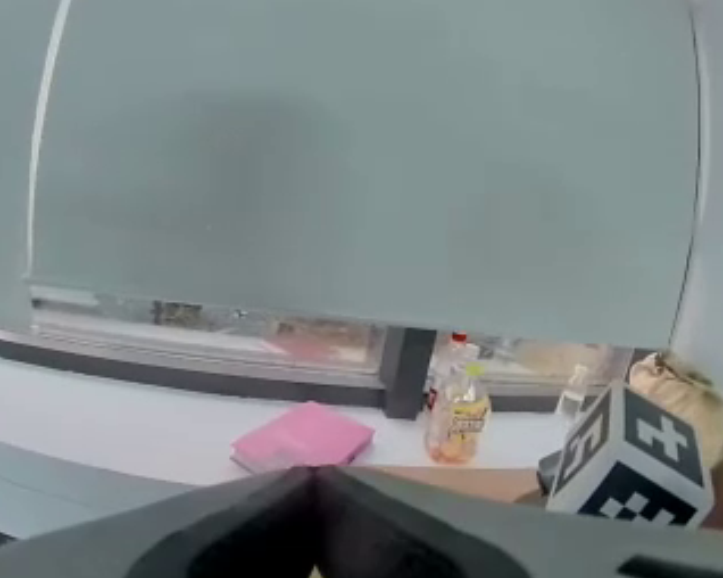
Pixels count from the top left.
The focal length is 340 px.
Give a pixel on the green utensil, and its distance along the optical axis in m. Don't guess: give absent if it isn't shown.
absent
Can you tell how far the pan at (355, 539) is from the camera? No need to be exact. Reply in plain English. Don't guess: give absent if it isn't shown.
absent
What's the depth of the pink book at (303, 442) in this frame? No need to be exact. Reply in plain English. Don't guess: give absent if it isn't shown.
About 0.59m.
Find the depth of pixel (596, 203). No need to be exact. Reply in plain English.
It's 0.76m away.
Find the depth of pixel (346, 301). No need to be exact. Reply in plain English.
I'd say 0.66m.
